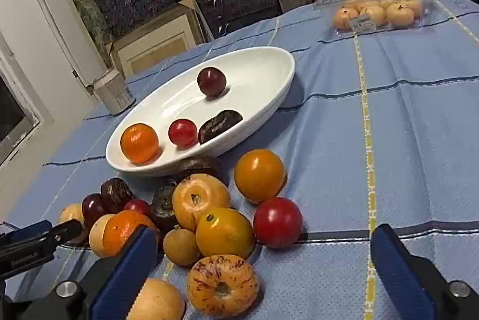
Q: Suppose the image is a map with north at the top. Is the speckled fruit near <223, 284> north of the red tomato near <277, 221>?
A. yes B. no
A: B.
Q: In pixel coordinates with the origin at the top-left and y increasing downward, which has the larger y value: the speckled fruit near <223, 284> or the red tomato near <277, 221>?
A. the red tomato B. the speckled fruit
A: B.
